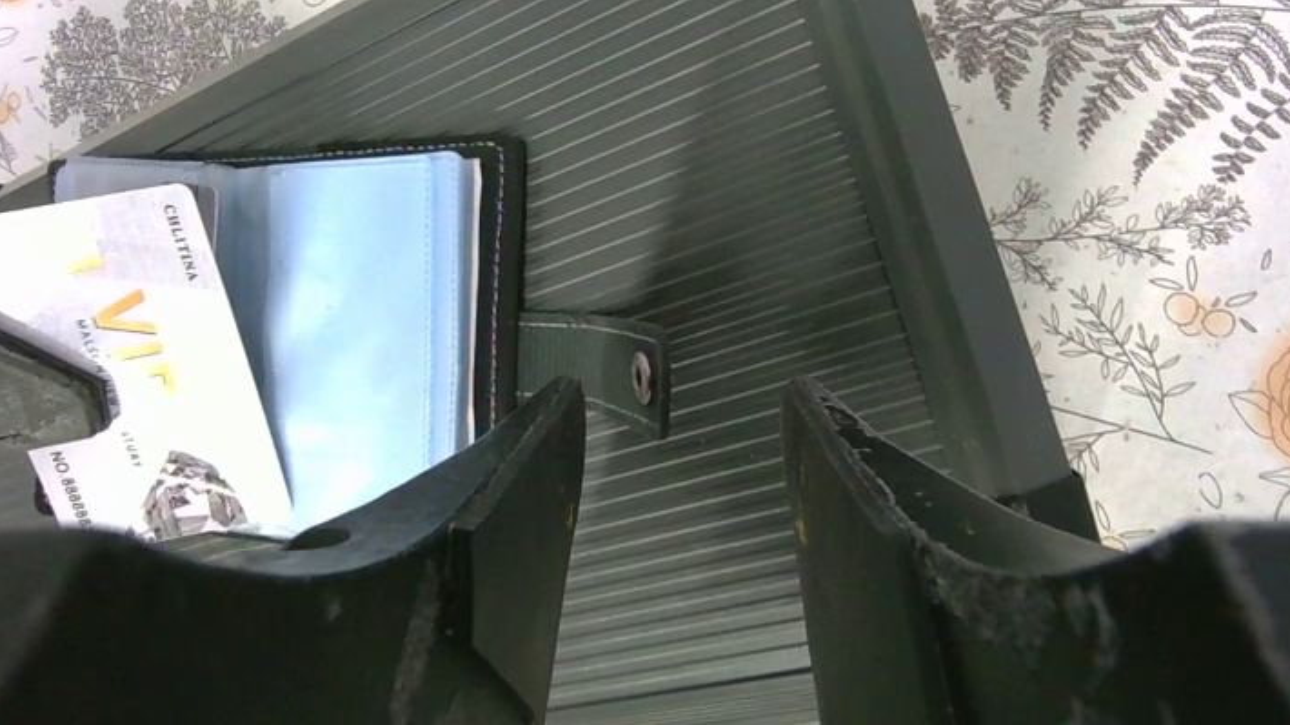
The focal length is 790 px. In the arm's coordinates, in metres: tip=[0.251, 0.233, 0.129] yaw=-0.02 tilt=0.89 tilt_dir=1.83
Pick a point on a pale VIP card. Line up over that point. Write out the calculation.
Pale VIP card: at (86, 271)
Spot straight below the gripper: (711, 381)
Gap right in the picture ≈ -0.142 m
Gap up in the picture ≈ 0.023 m
Picture right, in the arm's axes = (cos(yaw), sin(yaw)) = (cos(-0.02), sin(-0.02)) = (1.000, -0.020)
Picture up, in the arm's axes = (-sin(yaw), cos(yaw)) = (0.020, 1.000)
Move = gap right * picture right + gap up * picture up = -0.142 * (1.000, -0.020) + 0.023 * (0.020, 1.000) = (-0.142, 0.026) m
New position = tip + move = (0.251, 0.233) + (-0.142, 0.026) = (0.109, 0.259) m
Distance to move = sqrt((-0.142)^2 + 0.026^2) = 0.144 m
Lined up before the move (within 0.02 m)? 0.144 >= 0.02, so no
